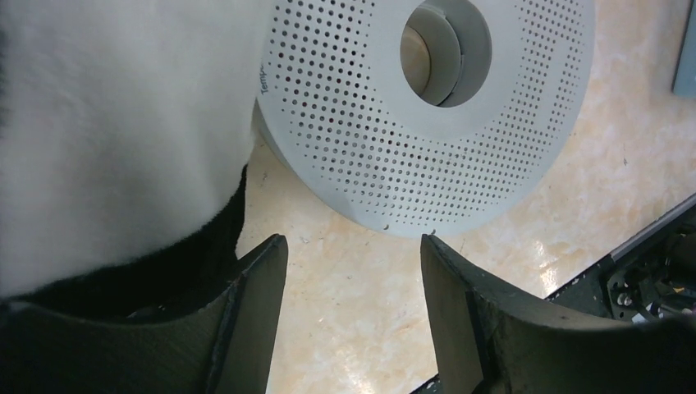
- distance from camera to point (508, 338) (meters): 0.065
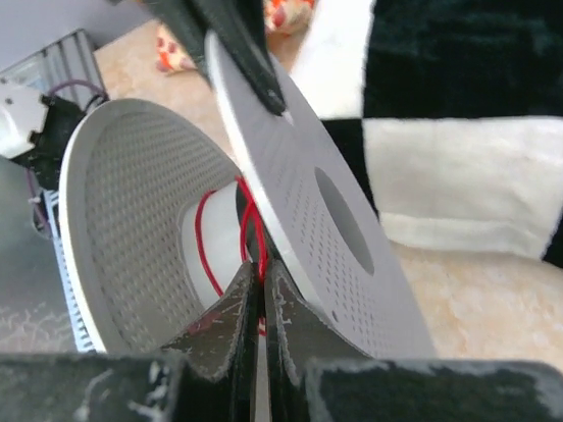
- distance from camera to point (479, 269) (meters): 0.449
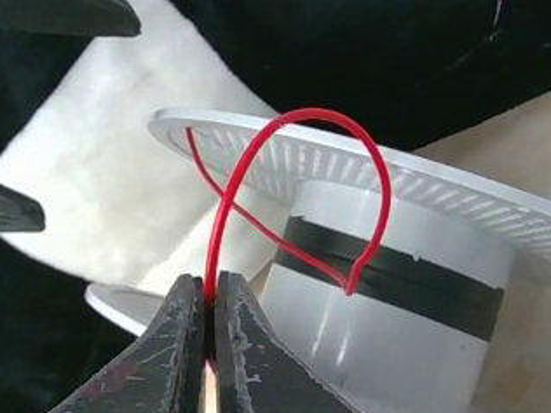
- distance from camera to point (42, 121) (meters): 0.354
